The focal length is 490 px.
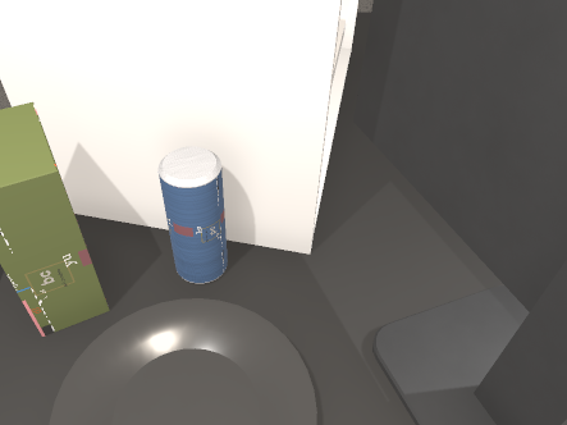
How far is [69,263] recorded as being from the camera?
15.35 inches

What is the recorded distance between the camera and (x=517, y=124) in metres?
0.329

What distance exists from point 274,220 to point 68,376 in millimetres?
233

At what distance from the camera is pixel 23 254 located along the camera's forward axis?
1.185 feet

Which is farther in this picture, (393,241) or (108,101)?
(393,241)

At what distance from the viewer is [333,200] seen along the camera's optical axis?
576 mm

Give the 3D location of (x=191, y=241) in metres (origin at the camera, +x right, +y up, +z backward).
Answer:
(-0.083, -0.026, -0.432)

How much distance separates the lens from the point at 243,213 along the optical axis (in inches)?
19.31

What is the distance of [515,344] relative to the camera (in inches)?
13.49

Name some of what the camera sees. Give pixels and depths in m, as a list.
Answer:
- can (195,213): 0.408 m
- plate (183,421): 0.377 m
- box (27,215): 0.342 m

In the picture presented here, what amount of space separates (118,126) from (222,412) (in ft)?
0.879

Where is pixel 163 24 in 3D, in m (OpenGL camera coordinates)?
(-0.092, 0.142, -0.368)

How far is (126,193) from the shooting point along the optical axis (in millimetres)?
504

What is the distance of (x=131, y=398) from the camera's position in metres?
0.388

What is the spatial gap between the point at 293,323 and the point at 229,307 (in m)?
0.062

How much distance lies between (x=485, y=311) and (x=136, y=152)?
35.9cm
